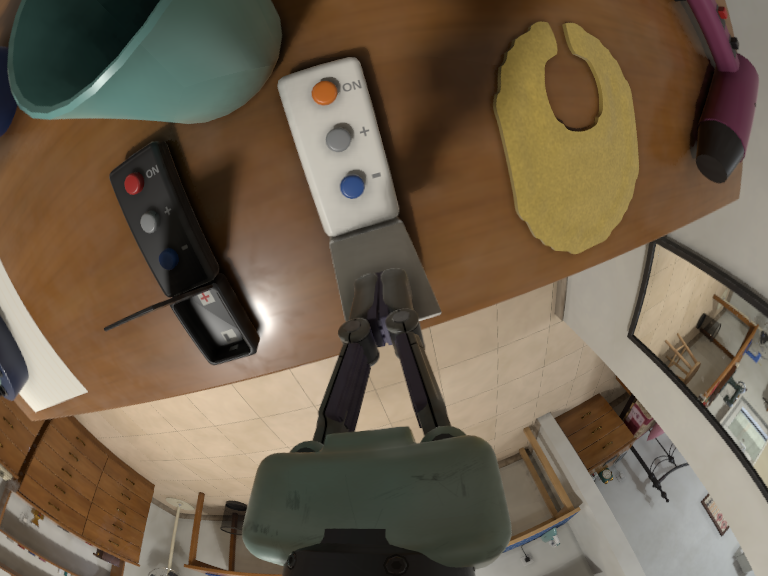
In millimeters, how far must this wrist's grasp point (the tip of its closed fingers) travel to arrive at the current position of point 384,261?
37

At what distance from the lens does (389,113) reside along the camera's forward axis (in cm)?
16.2

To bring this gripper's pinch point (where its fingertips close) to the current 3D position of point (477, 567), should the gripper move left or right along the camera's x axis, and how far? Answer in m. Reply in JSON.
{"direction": "right", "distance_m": 0.020}

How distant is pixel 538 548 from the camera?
140.9 centimetres

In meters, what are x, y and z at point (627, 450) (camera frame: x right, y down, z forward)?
(2.015, 1.345, 1.598)

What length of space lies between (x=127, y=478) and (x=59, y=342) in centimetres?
277.0

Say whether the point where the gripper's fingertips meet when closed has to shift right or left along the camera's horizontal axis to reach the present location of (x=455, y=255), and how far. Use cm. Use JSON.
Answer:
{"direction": "right", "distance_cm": 5.4}

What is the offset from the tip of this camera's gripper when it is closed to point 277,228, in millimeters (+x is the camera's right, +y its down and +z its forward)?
(-70, -46, 56)

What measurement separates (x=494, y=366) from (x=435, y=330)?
48.4cm

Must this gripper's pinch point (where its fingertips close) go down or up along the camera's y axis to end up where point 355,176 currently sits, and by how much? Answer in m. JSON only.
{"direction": "up", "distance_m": 0.068}

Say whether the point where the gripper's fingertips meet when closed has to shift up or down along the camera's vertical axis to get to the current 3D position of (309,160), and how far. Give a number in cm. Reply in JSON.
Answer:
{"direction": "up", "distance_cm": 7.8}

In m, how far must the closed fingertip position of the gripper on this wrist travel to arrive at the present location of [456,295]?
0.12

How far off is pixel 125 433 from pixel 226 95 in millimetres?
2472

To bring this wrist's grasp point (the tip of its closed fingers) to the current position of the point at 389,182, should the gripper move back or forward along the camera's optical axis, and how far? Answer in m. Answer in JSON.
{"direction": "forward", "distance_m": 0.037}

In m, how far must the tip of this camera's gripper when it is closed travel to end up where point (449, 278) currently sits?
0.11

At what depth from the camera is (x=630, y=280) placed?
2.610 ft

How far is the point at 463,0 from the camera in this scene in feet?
0.41

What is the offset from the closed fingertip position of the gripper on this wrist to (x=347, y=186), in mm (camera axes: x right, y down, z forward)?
(-20, -63, 27)

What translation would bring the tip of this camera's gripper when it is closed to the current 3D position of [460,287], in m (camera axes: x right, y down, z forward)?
(0.062, -0.007, 0.102)

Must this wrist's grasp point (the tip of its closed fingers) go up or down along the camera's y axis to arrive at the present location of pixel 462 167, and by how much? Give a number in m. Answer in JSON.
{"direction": "up", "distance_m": 0.089}
